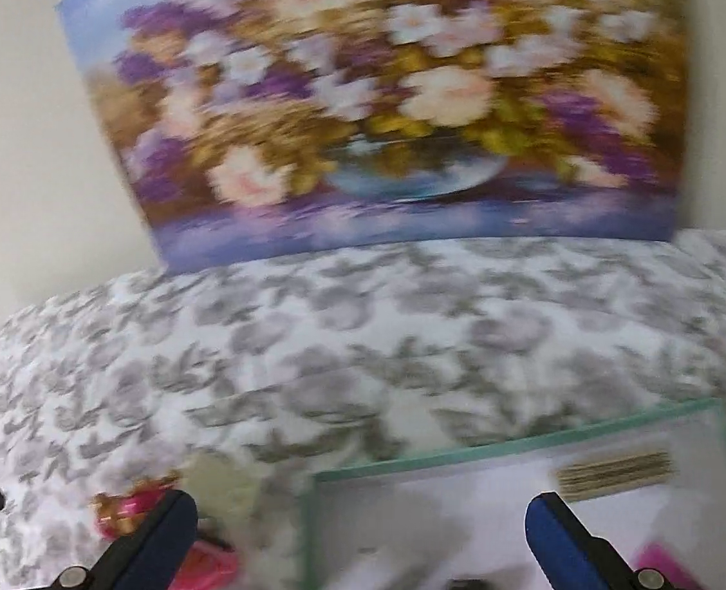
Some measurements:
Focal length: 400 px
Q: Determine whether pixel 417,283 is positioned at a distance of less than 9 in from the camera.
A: no
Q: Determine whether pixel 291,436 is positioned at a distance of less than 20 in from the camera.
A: yes
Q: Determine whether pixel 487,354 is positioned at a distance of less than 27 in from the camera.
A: yes
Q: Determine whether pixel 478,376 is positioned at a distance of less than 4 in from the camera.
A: no
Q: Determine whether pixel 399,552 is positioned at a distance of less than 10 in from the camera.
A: yes
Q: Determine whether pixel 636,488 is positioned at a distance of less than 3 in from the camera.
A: no
